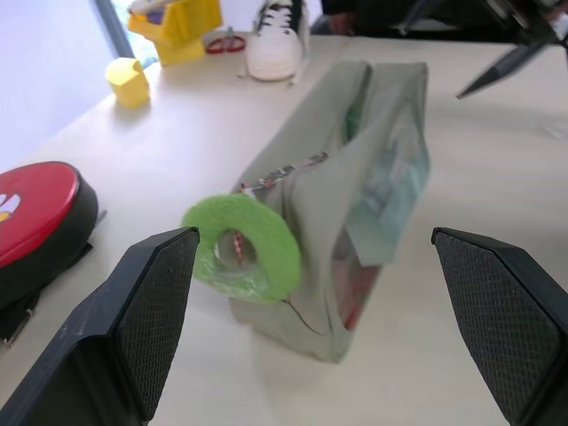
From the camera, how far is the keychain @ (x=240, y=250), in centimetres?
20.1 centimetres
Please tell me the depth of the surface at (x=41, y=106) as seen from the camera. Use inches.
30.6 inches
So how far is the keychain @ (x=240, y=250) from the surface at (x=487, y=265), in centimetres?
14.3 centimetres
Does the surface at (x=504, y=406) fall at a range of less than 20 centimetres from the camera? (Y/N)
Y
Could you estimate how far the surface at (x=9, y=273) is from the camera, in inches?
11.8 inches
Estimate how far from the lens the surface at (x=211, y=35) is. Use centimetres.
80.7 centimetres
